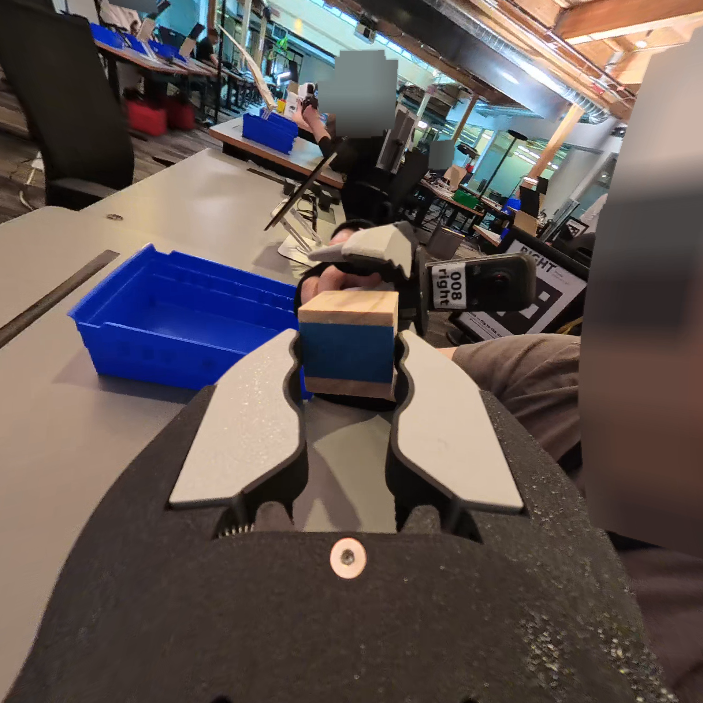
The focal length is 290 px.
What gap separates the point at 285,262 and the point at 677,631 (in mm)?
954

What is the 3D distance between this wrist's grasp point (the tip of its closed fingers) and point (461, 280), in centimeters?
15.1

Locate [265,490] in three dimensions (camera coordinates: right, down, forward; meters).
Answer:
(-0.019, 0.031, 0.066)

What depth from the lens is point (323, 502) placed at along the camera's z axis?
37.5 centimetres

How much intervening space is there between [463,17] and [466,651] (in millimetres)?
6591

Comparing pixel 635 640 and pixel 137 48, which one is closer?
pixel 635 640

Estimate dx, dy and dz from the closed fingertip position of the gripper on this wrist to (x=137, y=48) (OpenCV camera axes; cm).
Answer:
(-229.4, -323.6, 301.3)

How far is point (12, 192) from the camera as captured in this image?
1761mm

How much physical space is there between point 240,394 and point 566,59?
7.012m

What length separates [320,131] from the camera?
210.2cm

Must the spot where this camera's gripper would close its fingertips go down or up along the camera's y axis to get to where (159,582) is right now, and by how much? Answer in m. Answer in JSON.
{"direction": "down", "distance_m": 0.044}

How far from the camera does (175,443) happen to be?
0.240 feet

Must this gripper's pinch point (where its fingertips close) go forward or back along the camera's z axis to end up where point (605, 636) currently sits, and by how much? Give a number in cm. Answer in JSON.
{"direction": "back", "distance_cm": 9.9}

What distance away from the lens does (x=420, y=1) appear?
13.843 feet

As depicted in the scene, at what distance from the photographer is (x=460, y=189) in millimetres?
4176

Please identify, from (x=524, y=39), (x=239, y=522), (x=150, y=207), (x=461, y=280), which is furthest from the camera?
(x=524, y=39)

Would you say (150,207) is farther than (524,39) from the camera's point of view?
No

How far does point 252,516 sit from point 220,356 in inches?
13.48

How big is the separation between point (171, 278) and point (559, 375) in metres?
0.603

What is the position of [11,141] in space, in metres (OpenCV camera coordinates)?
(-2.541, -1.568, 2.207)

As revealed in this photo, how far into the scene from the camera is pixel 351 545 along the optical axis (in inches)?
2.04

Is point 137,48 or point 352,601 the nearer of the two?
point 352,601

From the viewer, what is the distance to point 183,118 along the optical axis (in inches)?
163.55

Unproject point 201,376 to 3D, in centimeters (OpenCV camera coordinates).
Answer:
(-20.5, 3.5, 40.3)

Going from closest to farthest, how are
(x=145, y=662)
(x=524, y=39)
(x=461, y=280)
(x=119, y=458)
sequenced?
1. (x=145, y=662)
2. (x=461, y=280)
3. (x=119, y=458)
4. (x=524, y=39)

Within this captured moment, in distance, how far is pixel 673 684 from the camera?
0.663 ft

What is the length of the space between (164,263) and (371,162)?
69.89 inches
